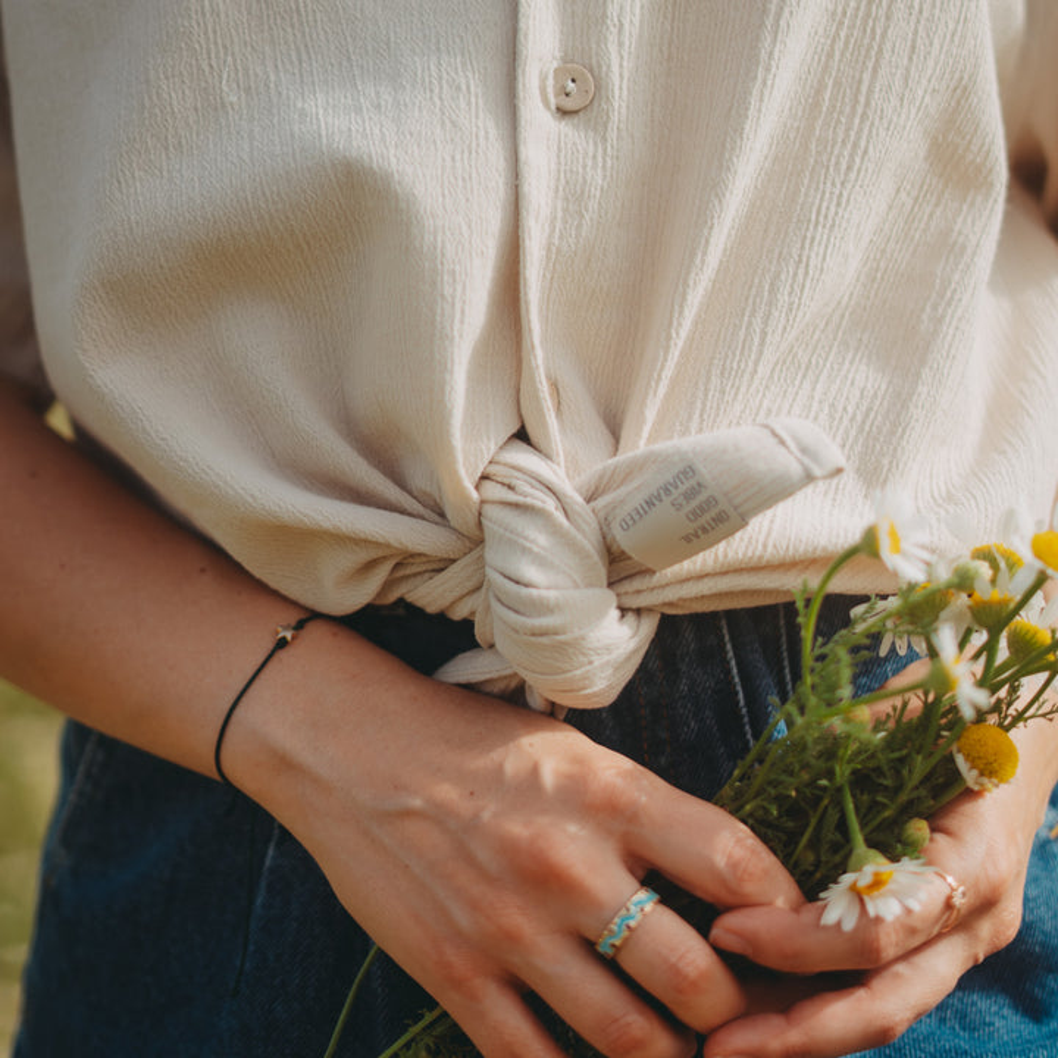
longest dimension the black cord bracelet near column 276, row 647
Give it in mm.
59 millimeters.
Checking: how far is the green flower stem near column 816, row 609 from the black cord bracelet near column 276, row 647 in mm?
That's roughly 185 millimeters.
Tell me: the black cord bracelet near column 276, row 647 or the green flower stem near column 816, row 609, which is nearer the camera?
The green flower stem is nearer.
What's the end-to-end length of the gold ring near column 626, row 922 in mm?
23 millimeters or so.
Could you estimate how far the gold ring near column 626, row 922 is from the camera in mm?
I'd say 406 millimeters.
